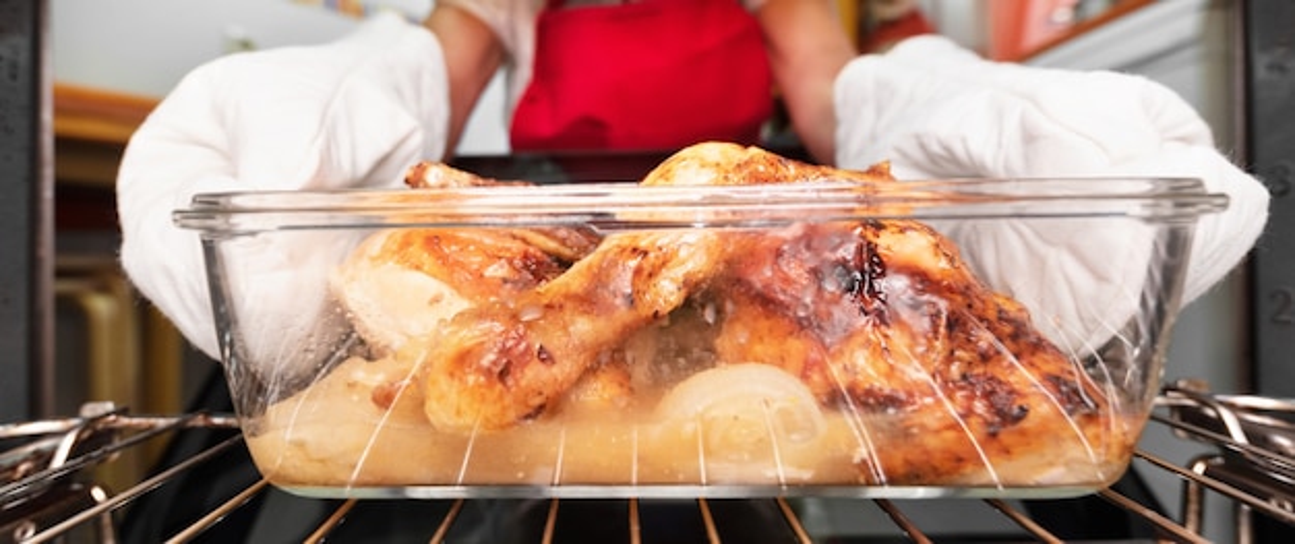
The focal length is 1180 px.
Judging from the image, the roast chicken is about 25 centimetres long.
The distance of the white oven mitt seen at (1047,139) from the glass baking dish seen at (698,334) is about 21 centimetres.
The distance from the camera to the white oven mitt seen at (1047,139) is 51 centimetres.
